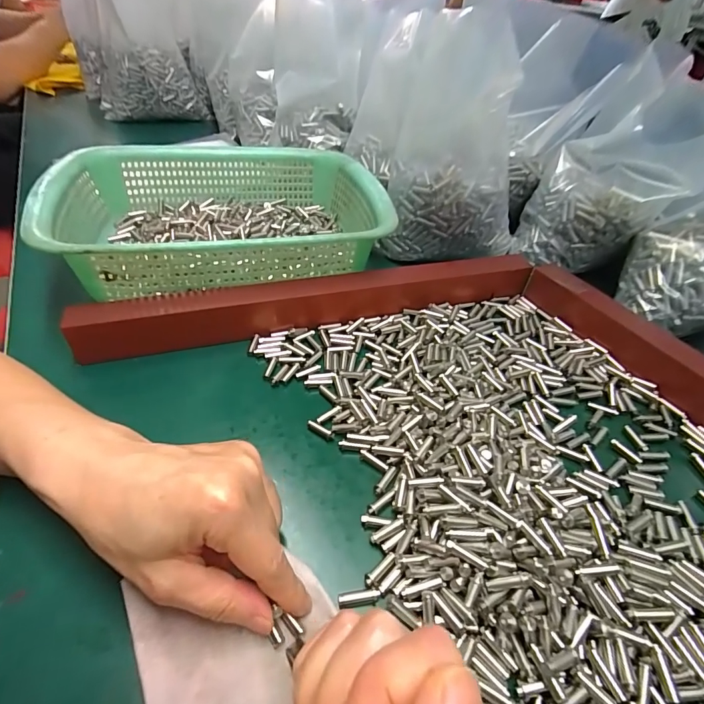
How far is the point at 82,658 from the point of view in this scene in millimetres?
183

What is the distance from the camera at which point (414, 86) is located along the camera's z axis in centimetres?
41.1

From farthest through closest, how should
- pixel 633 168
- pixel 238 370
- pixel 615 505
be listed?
pixel 633 168 → pixel 238 370 → pixel 615 505

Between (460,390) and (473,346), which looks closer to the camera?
(460,390)

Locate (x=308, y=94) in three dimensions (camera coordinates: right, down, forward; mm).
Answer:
(-55, -323, 506)

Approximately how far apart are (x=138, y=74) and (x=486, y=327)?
0.72m

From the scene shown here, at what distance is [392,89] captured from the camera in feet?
1.47

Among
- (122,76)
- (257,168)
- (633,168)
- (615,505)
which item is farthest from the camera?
(122,76)

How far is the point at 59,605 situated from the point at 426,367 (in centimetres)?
26.1

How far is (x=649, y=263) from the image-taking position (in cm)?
35.7

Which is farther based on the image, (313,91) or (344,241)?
(313,91)

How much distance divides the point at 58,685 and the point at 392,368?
252mm

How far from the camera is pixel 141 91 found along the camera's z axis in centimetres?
69.8

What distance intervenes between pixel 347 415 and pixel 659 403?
0.24 m

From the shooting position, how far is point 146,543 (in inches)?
6.56

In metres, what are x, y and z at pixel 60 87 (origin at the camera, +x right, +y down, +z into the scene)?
(-0.603, -0.547, 0.837)

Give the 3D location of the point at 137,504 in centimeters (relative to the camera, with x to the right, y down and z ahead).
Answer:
(-9.1, 6.5, 17.1)

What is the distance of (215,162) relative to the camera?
0.46 m

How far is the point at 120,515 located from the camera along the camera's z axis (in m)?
0.17

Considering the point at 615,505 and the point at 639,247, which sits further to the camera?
the point at 639,247

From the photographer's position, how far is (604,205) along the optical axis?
1.284 ft

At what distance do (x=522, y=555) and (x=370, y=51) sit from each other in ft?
1.73

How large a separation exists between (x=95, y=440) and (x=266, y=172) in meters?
0.38
